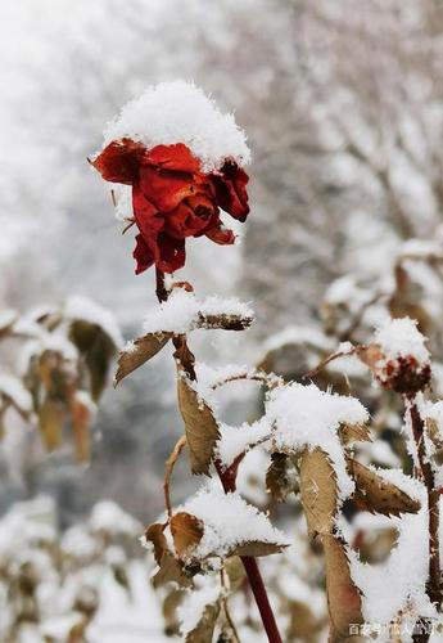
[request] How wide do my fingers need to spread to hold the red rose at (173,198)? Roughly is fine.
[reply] Approx. 71 millimeters
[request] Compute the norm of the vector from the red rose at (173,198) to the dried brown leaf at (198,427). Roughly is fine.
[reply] Approx. 102 millimeters
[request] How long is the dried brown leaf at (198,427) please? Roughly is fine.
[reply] Approx. 44 millimeters
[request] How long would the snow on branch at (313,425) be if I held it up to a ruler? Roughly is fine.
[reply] Approx. 55 millimeters
